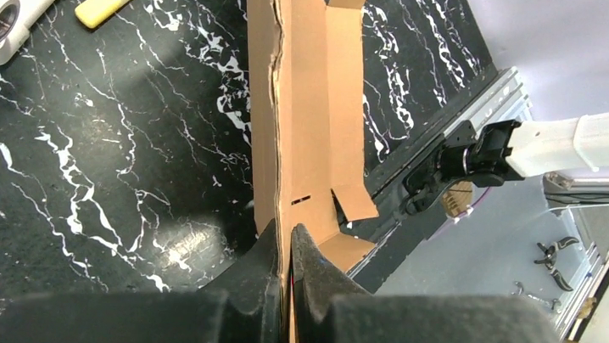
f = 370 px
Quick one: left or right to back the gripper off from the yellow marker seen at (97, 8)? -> right
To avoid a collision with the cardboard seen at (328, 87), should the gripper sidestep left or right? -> left
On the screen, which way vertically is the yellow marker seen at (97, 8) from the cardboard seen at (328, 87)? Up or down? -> up
